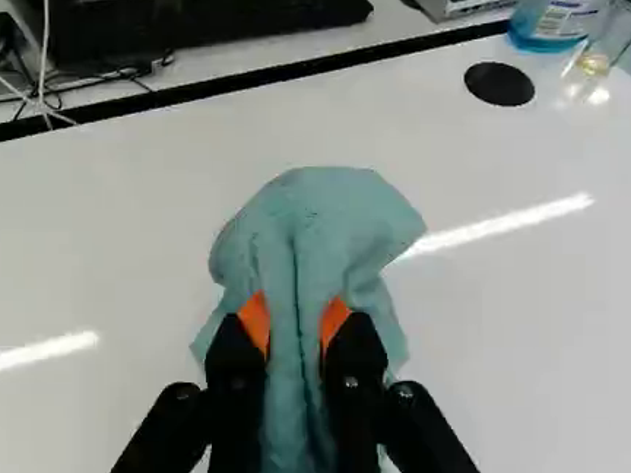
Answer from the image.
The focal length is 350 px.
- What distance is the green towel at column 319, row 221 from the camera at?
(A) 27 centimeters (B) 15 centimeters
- (B)
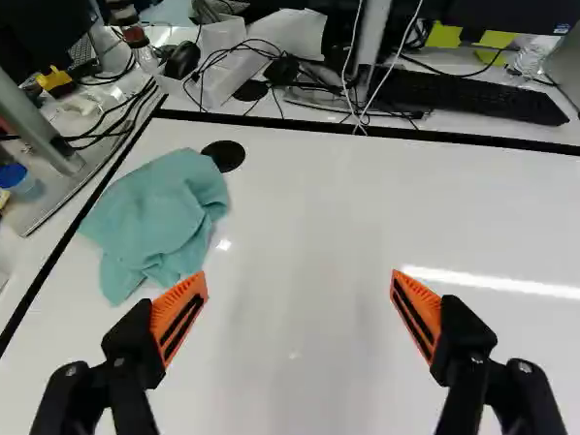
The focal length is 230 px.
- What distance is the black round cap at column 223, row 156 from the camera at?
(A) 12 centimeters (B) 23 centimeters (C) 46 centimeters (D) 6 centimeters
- (C)
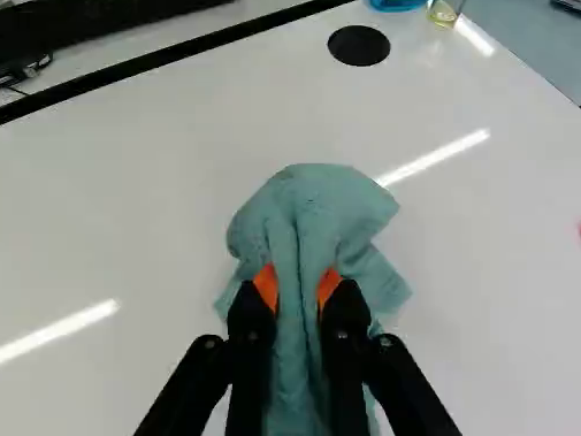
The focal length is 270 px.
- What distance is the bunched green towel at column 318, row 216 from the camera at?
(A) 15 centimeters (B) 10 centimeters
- (A)
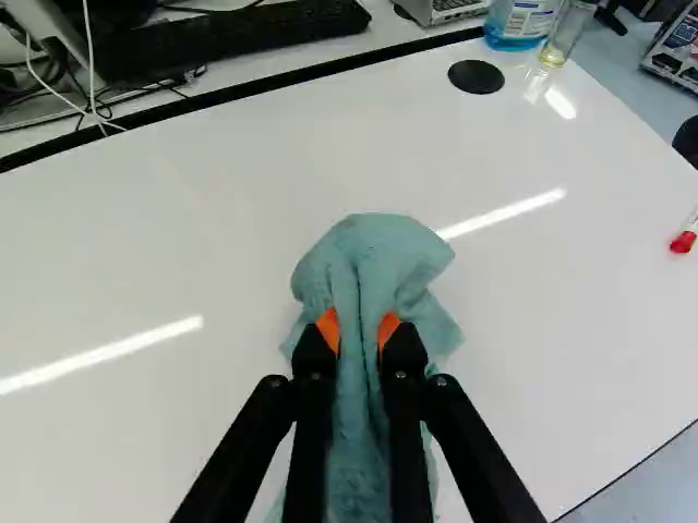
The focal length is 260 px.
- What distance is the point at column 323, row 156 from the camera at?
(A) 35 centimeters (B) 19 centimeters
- (A)
